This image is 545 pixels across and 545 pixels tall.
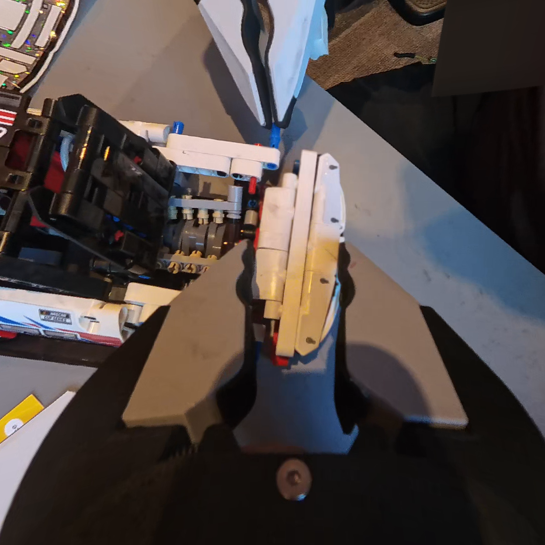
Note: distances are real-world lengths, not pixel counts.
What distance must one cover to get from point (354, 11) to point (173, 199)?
1.427m

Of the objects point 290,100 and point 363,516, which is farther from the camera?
point 290,100

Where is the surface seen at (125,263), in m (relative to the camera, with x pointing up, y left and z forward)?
(0.004, 0.058, 0.125)

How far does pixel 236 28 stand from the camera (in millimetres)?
141

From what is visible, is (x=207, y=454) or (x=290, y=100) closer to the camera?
(x=207, y=454)

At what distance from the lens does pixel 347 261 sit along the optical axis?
116 millimetres

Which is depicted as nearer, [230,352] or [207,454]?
[207,454]

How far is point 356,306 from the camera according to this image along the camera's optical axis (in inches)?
3.58

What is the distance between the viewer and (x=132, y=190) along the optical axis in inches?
4.83

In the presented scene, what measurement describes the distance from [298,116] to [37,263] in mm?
178

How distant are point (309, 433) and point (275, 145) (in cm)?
15.7

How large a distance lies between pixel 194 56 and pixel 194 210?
0.457 feet

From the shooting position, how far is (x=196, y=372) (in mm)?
74

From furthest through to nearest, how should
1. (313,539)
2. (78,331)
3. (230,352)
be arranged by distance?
(78,331)
(230,352)
(313,539)

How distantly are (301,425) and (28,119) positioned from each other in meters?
0.187

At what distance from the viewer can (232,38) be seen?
14.2 centimetres

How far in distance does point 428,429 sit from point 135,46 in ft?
0.931

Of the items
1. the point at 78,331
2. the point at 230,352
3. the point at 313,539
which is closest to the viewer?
the point at 313,539

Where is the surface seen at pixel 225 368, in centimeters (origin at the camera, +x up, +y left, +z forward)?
(-2.4, 1.1, 7.5)

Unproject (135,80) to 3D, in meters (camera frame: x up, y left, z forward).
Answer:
(0.133, 0.093, 0.215)

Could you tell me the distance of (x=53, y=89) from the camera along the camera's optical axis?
0.211m

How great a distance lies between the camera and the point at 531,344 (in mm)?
176

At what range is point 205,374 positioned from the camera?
0.074 metres
